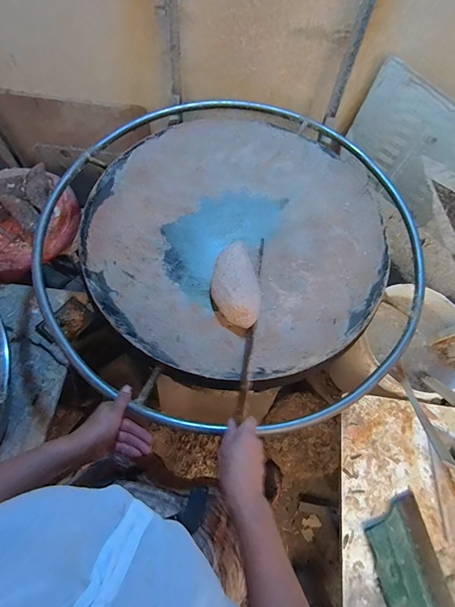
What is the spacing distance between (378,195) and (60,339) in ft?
3.14

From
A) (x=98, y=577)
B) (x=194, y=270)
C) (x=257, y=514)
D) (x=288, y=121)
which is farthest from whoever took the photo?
(x=288, y=121)

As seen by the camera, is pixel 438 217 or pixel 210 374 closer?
pixel 210 374

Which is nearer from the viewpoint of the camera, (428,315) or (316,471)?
(428,315)

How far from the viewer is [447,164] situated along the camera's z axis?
32.35 inches

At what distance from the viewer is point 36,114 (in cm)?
107.6

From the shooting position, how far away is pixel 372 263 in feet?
2.18

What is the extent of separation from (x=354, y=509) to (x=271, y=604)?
388 mm

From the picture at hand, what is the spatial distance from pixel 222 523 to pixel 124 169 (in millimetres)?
750

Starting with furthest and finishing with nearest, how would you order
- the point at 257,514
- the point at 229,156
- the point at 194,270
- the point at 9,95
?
the point at 9,95
the point at 229,156
the point at 194,270
the point at 257,514

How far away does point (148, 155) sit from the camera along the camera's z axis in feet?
2.45

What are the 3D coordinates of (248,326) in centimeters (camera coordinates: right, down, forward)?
(3.7, 4.1, 57.7)

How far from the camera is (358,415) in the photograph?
72.0 cm

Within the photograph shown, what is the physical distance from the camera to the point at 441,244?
3.033ft

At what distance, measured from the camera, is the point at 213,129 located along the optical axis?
2.561 ft

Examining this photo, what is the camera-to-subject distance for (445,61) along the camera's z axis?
2.673 ft

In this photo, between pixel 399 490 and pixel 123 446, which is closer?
pixel 123 446

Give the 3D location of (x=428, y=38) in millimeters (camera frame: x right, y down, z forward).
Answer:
(489, -644, 786)

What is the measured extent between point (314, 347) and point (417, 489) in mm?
400

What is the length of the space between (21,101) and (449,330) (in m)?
1.46

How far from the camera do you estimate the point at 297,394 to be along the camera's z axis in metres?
1.14

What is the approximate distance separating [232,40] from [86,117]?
0.55 metres

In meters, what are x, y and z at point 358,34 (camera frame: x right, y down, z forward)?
(0.301, -0.618, 0.742)
